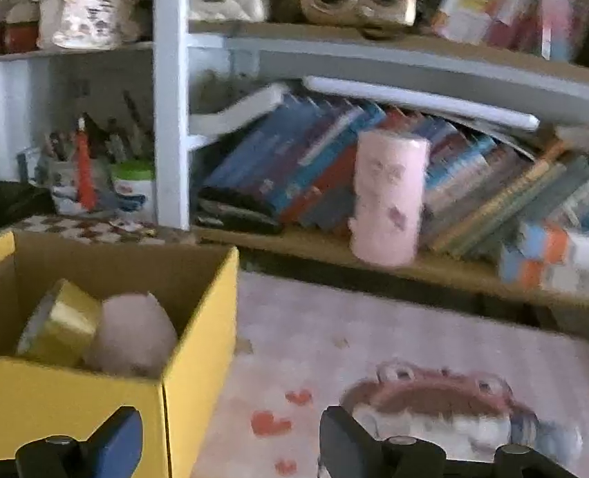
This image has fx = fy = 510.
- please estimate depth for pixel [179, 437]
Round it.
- 29 cm
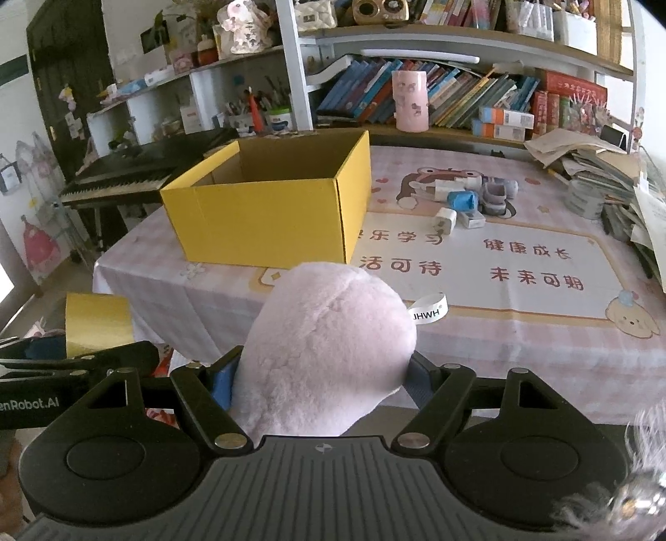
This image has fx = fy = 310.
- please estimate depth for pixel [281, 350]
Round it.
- 10 cm
